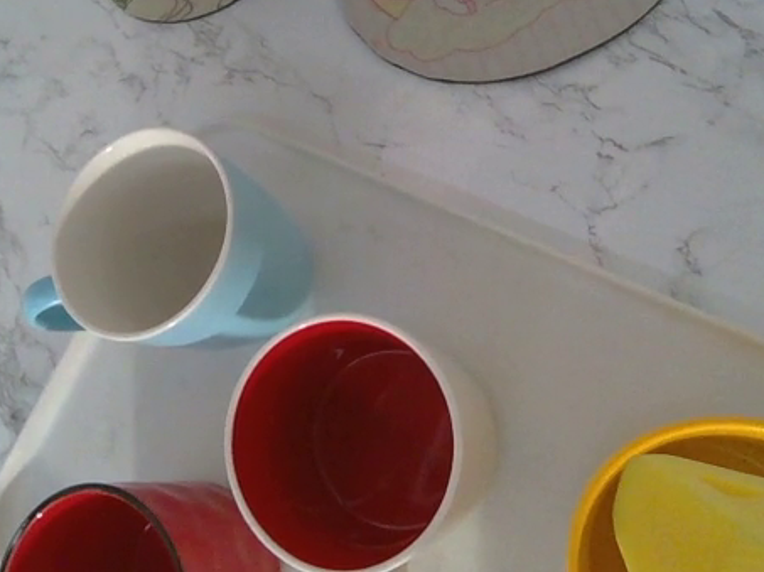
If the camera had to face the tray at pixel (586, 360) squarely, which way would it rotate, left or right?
Right.
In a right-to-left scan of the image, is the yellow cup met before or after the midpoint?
Before.
